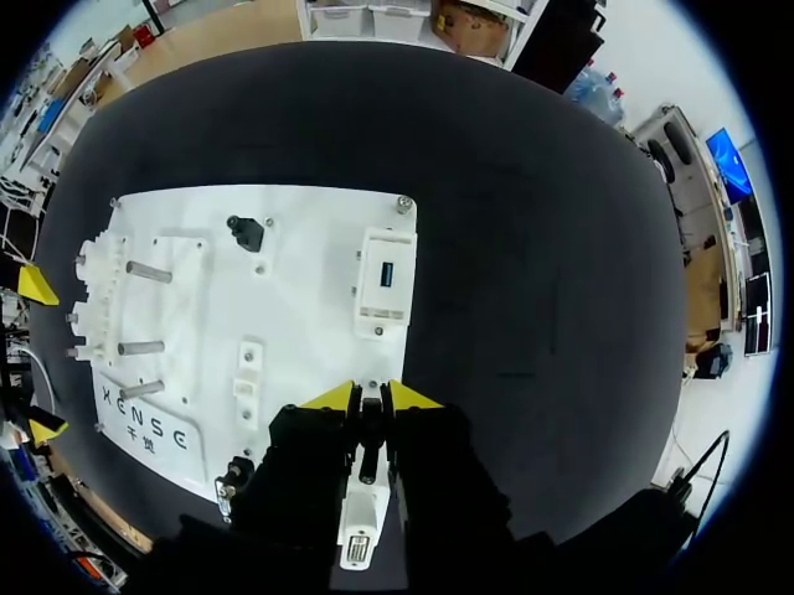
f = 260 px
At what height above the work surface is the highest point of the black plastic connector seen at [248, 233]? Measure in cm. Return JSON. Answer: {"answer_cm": 5.2}
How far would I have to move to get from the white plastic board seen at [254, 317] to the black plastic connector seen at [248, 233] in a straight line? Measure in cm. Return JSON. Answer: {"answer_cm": 5.3}
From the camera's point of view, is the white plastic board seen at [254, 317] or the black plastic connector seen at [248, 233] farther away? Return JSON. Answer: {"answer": "white plastic board"}
